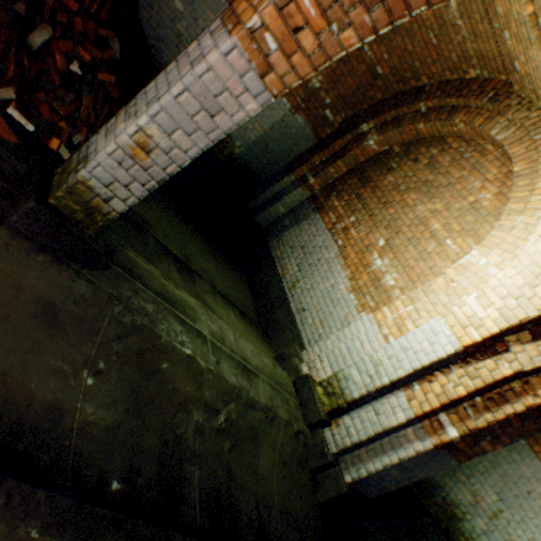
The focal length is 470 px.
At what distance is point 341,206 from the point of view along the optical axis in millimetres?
8220

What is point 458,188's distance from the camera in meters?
7.13

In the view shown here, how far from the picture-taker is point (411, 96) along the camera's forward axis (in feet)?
26.4

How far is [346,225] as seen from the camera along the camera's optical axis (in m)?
7.92

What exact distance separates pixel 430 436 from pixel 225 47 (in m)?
4.36

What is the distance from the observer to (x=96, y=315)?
3296 millimetres

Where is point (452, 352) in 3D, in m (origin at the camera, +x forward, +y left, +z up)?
(5.24, -1.86, -0.85)

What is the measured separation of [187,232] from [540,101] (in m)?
4.91

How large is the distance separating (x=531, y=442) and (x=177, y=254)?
5.23 m

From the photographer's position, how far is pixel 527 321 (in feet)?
16.4

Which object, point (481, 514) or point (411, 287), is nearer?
point (411, 287)

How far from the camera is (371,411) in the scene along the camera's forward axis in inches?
215

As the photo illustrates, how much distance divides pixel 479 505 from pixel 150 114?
7.18 m

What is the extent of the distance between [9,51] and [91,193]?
2410mm

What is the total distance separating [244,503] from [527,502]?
492 centimetres

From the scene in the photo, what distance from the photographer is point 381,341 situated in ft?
19.3

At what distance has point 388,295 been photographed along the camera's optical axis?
266 inches

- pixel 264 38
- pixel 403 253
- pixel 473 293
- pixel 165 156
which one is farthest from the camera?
pixel 403 253

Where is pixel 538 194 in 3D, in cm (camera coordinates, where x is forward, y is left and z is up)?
(589, -301, 87)

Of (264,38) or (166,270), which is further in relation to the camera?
(166,270)

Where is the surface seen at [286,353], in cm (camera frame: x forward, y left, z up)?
(662, -18, -116)

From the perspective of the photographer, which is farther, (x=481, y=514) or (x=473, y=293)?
(x=481, y=514)

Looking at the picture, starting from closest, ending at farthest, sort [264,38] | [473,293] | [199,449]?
[264,38] < [199,449] < [473,293]
